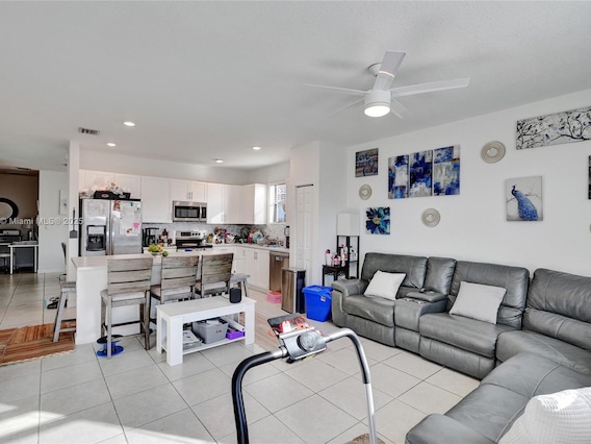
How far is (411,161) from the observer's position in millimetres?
4406

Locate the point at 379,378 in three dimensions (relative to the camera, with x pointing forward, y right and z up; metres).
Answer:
(2.93, 0.77, -1.44)

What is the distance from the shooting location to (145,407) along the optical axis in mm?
2370

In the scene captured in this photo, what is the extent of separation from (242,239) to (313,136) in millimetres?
3742

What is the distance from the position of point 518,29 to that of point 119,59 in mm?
2866

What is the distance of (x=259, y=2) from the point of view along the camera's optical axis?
1805 mm

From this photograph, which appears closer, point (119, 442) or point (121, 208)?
point (119, 442)

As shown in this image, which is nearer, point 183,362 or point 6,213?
point 183,362

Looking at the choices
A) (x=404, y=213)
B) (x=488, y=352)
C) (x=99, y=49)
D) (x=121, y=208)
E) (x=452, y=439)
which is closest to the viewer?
(x=452, y=439)

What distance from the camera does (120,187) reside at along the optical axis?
569cm

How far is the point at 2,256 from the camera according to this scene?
7.76 metres

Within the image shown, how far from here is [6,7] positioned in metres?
1.82

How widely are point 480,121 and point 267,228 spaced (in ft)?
15.3

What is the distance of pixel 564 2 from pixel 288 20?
1584 mm

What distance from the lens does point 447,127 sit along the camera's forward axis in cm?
404

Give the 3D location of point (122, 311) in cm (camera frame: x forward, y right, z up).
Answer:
(376, -213, -109)

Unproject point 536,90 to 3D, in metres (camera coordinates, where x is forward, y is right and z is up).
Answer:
(3.05, 2.26, 1.24)

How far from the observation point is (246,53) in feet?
7.71

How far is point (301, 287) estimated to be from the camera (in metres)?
4.91

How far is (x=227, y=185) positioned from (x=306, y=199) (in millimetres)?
2904

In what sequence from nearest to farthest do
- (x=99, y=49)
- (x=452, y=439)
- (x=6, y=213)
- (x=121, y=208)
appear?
(x=452, y=439), (x=99, y=49), (x=121, y=208), (x=6, y=213)

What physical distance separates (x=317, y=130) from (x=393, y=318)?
8.49 ft
